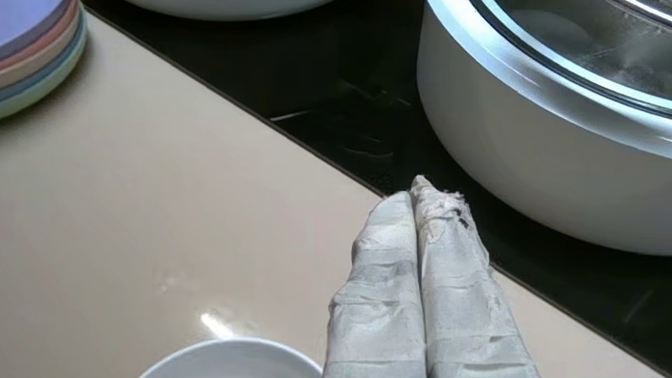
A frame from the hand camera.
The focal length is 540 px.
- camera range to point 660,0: 44.7 cm.
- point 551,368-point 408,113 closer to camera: Point 551,368.
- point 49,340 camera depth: 31.8 cm.
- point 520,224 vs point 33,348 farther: Point 520,224.
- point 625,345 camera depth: 31.6 cm.
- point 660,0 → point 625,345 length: 30.0 cm.
